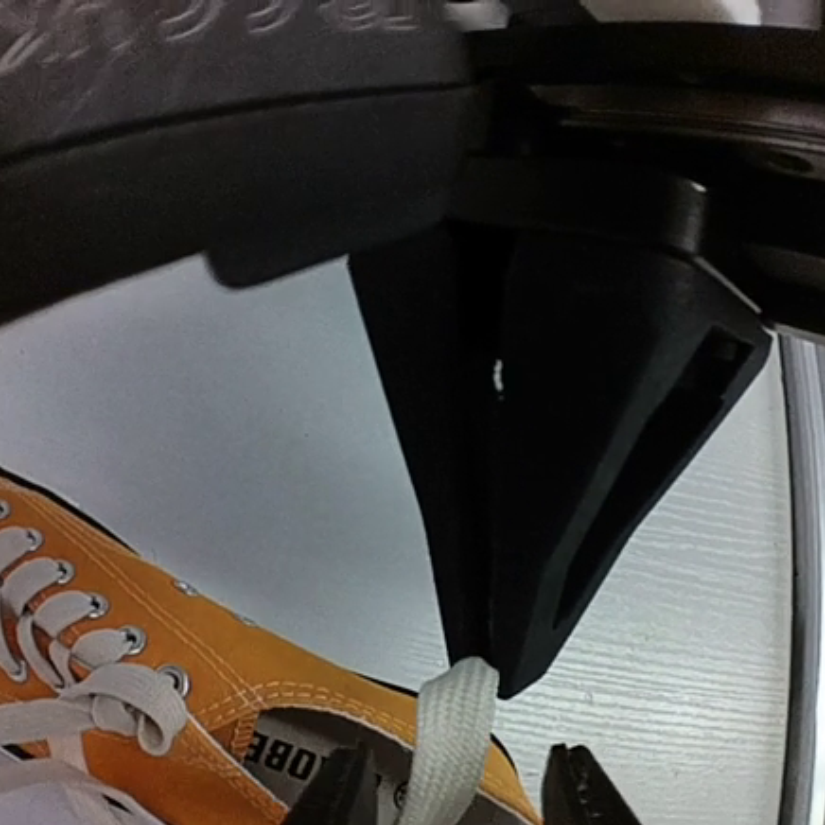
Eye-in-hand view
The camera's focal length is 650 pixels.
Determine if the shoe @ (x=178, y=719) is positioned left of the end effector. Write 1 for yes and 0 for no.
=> 1
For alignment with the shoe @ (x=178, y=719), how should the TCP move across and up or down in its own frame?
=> 6.6 cm left and 2.4 cm down
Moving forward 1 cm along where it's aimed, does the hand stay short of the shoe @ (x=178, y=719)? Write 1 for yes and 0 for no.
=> 1
